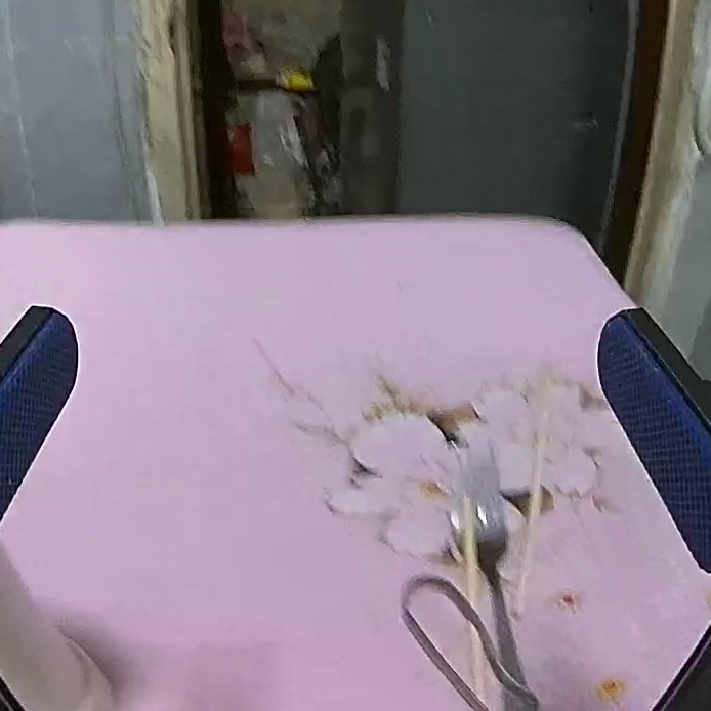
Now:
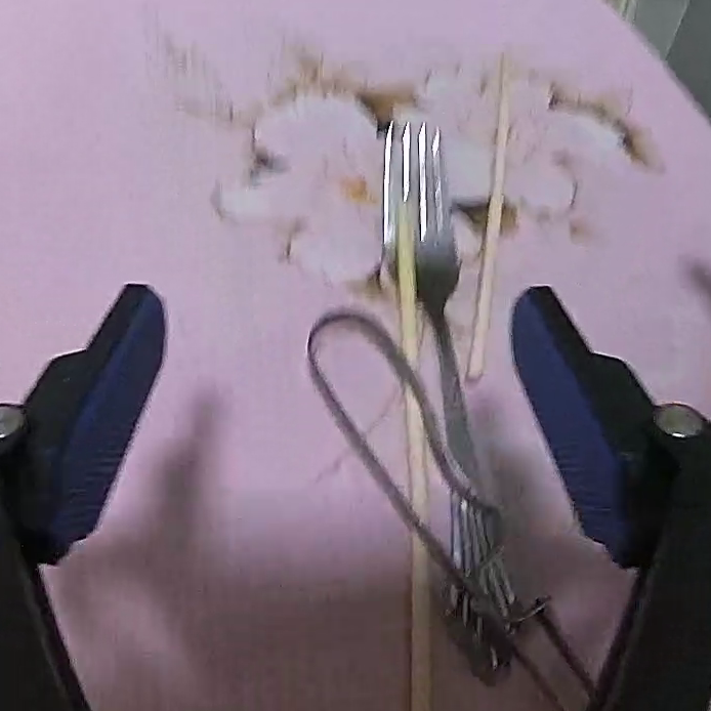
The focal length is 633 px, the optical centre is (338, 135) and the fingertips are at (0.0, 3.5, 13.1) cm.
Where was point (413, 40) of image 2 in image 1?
[470, 361]
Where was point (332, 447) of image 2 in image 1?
[422, 666]
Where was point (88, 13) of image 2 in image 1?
[207, 344]
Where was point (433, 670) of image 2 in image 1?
out of view
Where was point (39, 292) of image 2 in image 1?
[197, 565]
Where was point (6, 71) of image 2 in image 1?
[145, 391]
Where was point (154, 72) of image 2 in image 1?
[267, 397]
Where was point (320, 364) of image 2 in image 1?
[411, 611]
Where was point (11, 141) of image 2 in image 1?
[159, 450]
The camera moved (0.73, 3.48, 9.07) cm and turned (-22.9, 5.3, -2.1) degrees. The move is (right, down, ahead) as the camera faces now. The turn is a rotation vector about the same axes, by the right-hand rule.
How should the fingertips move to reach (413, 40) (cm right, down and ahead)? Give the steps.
Match in image 1: (470, 361)
Lens distortion: too large to triangulate
Estimated depth ≈ 31.3 cm
Right of the camera = (x - centre x) * depth / focal length = (413 - 338) * 31.3 / 633 = 3.7 cm
Down from the camera = (y - centre y) * depth / focal length = (40 - 135) * 31.3 / 633 = -4.7 cm
Offset = (right, down, depth) - fingertips = (3.7, -4.7, 31.3) - (0.0, 3.5, 13.1) = (3.7, -8.2, 18.2) cm
Would closing now pinch that exact spot? no
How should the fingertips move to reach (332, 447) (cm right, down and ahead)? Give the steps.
Match in image 1: (422, 666)
Lens distortion: too large to triangulate
Estimated depth ≈ 15.9 cm
Right of the camera ≈ -0.2 cm
Down from the camera ≈ 8.6 cm
Offset = (right, down, depth) - fingertips = (-0.2, 8.6, 15.9) - (0.0, 3.5, 13.1) = (-0.2, 5.1, 2.8) cm
Would closing now pinch that exact spot? no
